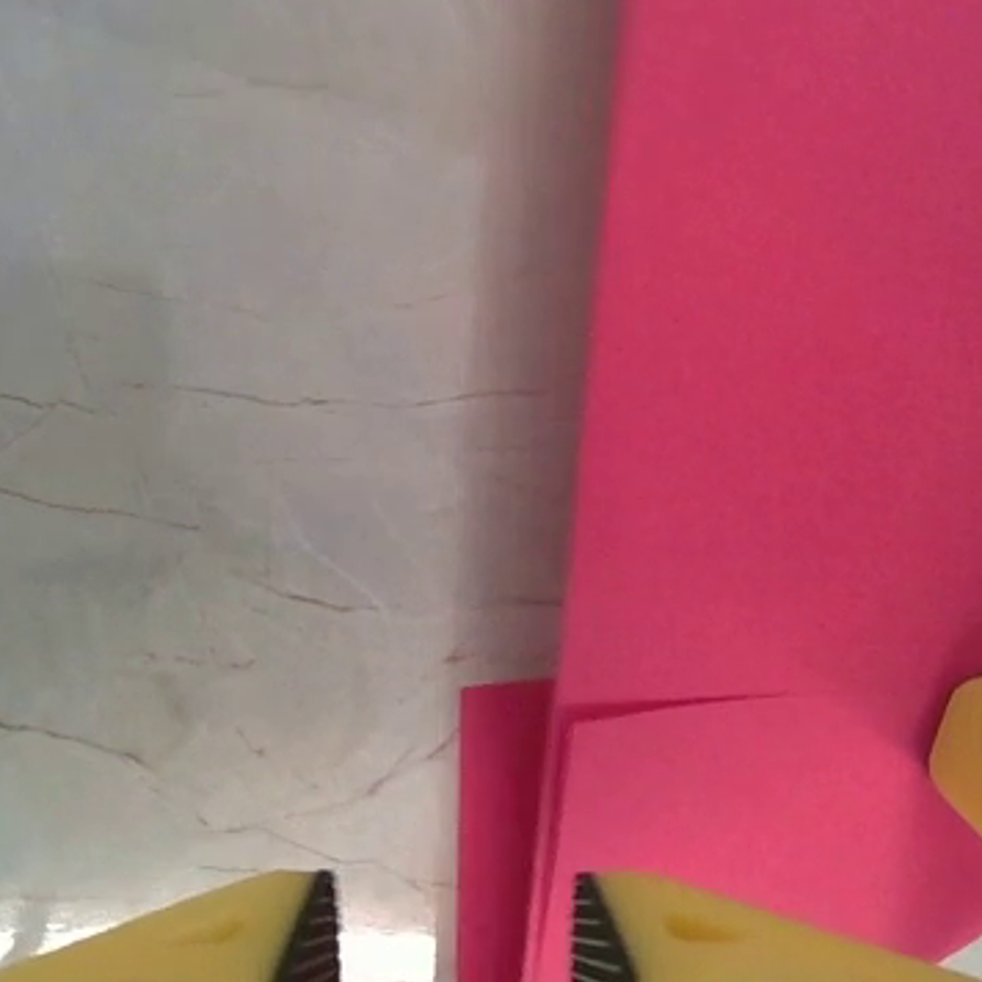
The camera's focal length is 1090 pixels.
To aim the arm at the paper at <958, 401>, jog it seventy millimetres right and twenty-one millimetres up.
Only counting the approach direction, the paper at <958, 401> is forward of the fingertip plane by seventy-three millimetres.
